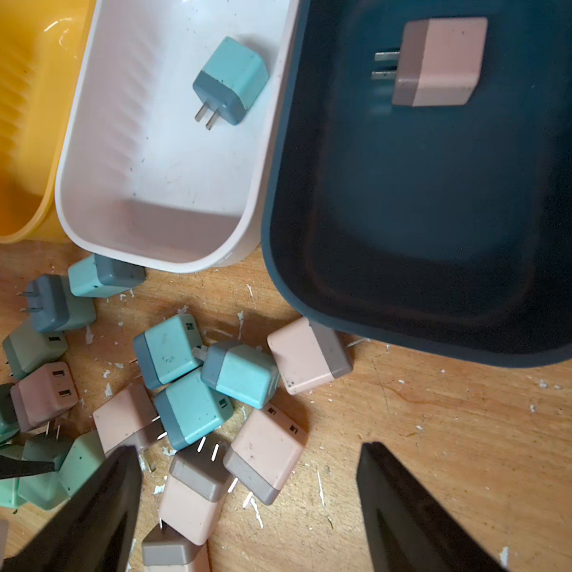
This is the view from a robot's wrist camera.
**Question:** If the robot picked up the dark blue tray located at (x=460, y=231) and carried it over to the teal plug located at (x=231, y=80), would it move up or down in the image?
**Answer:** up

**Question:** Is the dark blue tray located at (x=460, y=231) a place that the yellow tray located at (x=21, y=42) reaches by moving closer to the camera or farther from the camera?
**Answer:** closer

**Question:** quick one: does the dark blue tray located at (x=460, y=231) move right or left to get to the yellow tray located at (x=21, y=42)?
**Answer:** left

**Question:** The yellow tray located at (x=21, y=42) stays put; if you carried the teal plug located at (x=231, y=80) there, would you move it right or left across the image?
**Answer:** left

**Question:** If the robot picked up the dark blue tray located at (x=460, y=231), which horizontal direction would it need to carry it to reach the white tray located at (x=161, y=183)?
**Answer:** left

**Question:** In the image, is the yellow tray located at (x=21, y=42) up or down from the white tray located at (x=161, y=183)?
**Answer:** up

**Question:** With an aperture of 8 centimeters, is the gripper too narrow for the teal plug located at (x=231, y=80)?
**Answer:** No

